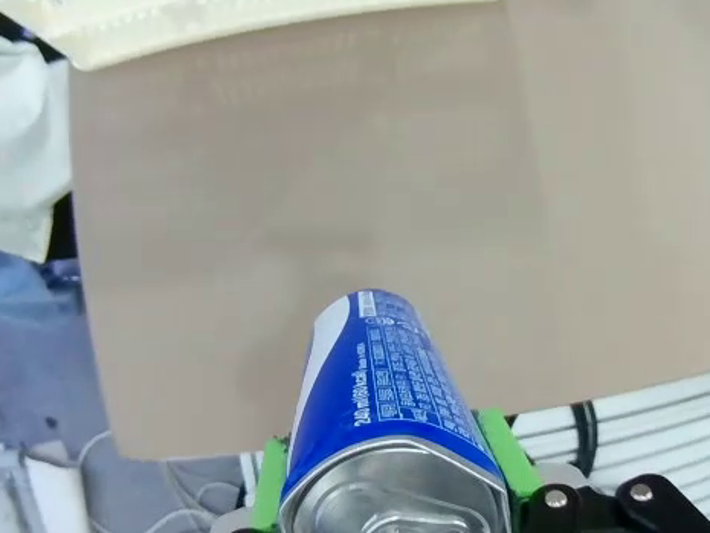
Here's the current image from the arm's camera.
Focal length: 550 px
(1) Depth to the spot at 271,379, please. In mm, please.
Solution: roughly 449 millimetres
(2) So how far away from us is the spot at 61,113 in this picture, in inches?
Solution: roughly 32.2 inches
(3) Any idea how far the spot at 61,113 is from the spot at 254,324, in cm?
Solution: roughly 63.0 centimetres
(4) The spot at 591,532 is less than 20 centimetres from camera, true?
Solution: yep
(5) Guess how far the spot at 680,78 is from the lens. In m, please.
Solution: roughly 0.443 metres
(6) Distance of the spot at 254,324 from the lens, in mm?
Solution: roughly 448 millimetres
